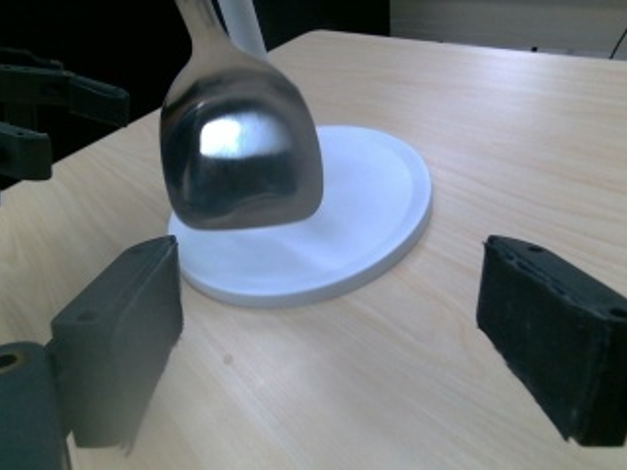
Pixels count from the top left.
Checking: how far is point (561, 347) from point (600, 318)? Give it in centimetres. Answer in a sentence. The straight-line distance between point (561, 347) and point (600, 318) is 1.1cm.
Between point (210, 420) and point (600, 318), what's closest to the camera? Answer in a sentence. From the camera's viewpoint, the closer of point (210, 420) and point (600, 318) is point (600, 318).
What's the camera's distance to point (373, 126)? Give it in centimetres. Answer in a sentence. From the lens, point (373, 126) is about 41.9cm away.
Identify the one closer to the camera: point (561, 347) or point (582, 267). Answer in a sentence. In this photo, of point (561, 347) and point (582, 267), the one closer to the camera is point (561, 347).
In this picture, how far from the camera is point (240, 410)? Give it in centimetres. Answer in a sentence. In camera coordinates, point (240, 410) has a depth of 22.2cm.
